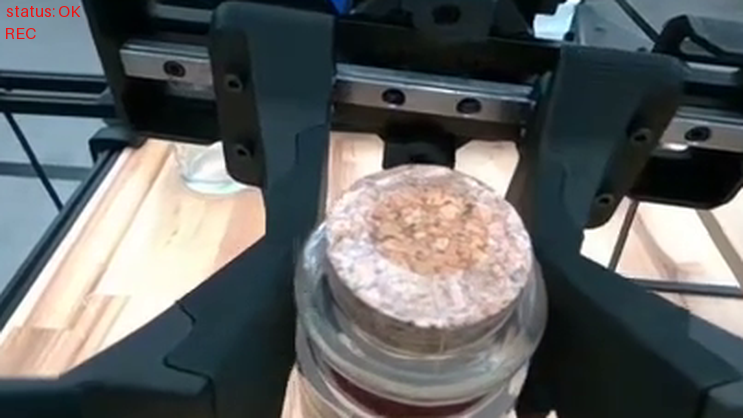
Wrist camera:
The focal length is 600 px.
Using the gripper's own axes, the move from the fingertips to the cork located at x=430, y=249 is 0 millimetres right, 13 millimetres up and 20 millimetres back.
